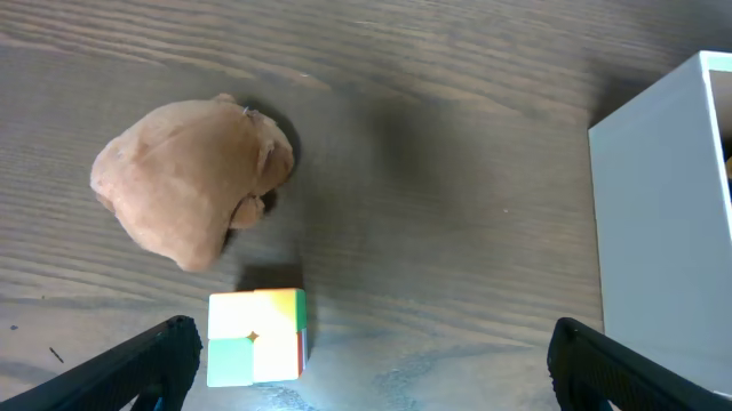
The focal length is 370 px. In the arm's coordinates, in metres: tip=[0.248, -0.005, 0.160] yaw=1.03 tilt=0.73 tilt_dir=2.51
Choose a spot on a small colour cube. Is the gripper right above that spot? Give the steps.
Small colour cube: pixel (256, 335)
Where the gripper would land: (348, 319)
Offset right in the picture ≈ -0.051 m
Offset up in the picture ≈ -0.008 m
Picture right, in the arm's axes = (cos(yaw), sin(yaw)) = (cos(1.03), sin(1.03)) = (0.515, 0.857)
Picture up, in the arm's axes = (-sin(yaw), cos(yaw)) = (-0.857, 0.515)
Move = offset right × picture right + offset up × picture up = -0.051 × (0.515, 0.857) + (-0.008) × (-0.857, 0.515) = (-0.019, -0.048) m
Goal = tip + move = (0.248, -0.005) + (-0.019, -0.048) = (0.229, -0.053) m
Distance to move = √((-0.019)² + (-0.048)²) = 0.052 m
Lined up (within 0.02 m)? 0.052 ≥ 0.02, so no
